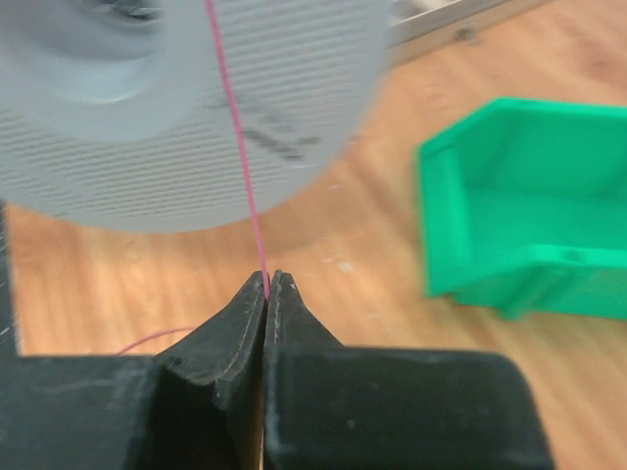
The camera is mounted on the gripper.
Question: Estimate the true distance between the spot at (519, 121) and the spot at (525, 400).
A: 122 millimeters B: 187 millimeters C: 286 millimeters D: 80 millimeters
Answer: C: 286 millimeters

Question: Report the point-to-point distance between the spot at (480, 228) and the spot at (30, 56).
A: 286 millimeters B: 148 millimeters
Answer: A: 286 millimeters

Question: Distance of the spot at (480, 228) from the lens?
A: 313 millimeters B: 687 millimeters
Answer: A: 313 millimeters

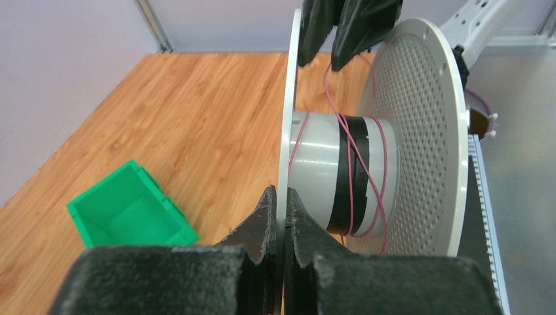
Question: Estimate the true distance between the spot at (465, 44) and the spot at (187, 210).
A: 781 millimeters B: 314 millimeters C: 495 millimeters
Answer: C: 495 millimeters

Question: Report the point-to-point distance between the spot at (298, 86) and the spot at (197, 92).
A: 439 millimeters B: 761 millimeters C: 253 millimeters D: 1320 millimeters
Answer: C: 253 millimeters

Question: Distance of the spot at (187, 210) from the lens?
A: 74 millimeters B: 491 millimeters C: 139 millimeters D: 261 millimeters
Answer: B: 491 millimeters

